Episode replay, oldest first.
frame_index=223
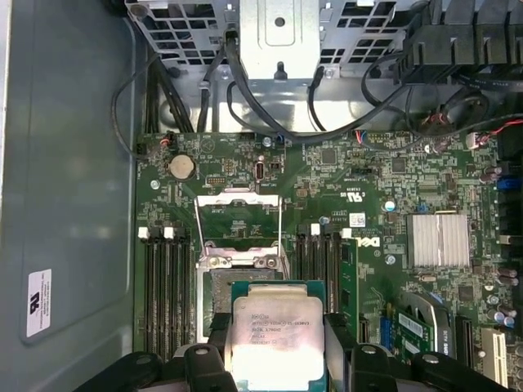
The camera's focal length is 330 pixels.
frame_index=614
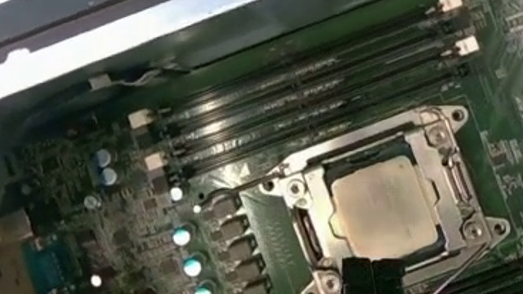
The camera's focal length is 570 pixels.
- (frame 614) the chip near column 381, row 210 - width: 0.045 m.
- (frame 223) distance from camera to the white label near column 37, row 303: 0.158 m.
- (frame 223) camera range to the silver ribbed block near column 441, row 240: 0.255 m.
